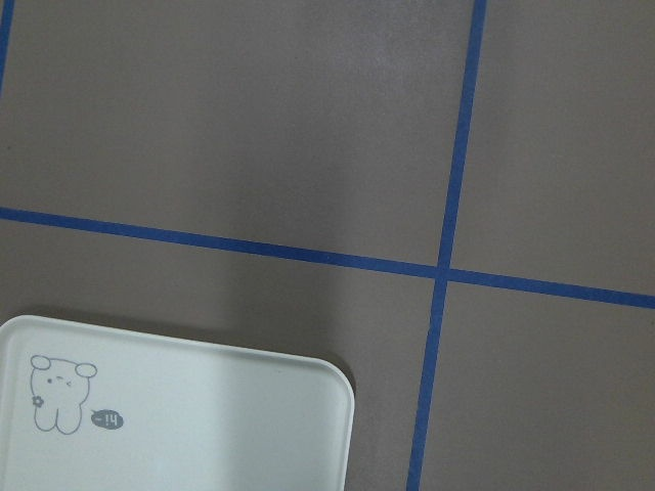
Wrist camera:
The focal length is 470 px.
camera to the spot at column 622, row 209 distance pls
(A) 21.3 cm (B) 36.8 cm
B
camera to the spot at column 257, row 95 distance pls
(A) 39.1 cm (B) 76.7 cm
A
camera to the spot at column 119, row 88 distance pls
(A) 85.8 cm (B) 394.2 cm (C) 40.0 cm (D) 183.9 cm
C
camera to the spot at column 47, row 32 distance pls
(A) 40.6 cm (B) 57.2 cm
A
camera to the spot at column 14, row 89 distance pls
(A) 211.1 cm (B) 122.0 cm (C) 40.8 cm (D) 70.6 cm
C
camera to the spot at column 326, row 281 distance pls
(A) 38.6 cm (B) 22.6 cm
A
